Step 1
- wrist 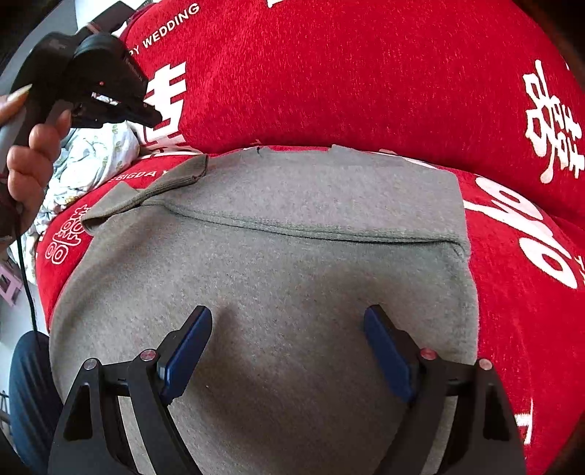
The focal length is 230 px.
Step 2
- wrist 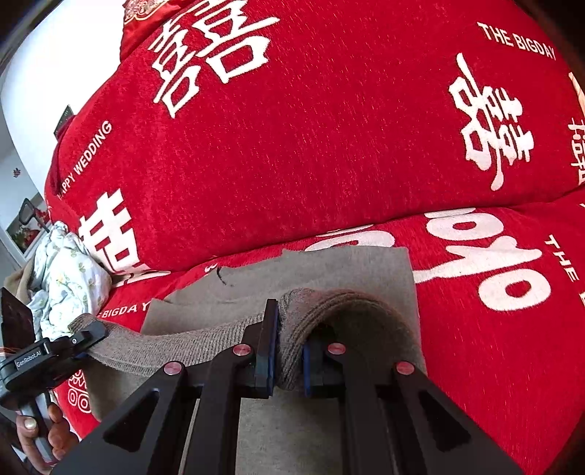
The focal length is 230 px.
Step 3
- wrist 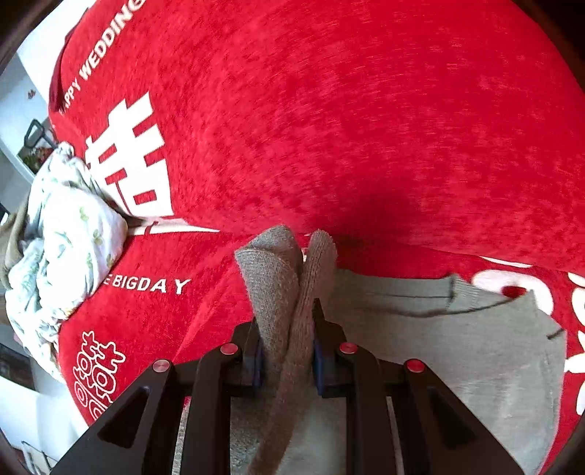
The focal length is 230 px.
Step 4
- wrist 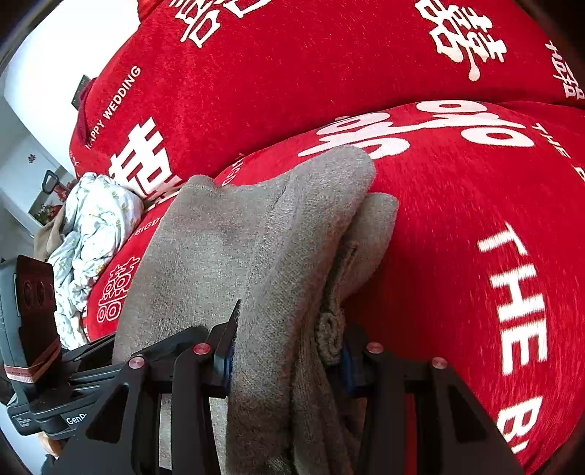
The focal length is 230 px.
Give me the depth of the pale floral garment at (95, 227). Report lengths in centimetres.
54.3 cm

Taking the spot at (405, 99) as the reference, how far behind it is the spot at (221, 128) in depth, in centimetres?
11.7 cm

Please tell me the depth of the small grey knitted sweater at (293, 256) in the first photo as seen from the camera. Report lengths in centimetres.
15.6 cm

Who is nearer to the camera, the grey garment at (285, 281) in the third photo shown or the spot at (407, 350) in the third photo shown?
the grey garment at (285, 281) in the third photo shown

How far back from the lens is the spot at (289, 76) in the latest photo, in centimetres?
30.9 cm

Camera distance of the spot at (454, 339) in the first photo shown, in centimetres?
9.0 cm

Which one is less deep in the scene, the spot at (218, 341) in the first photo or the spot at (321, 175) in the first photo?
the spot at (218, 341) in the first photo

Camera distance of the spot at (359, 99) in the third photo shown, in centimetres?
11.5 cm

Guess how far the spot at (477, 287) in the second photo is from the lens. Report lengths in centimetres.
18.3 cm

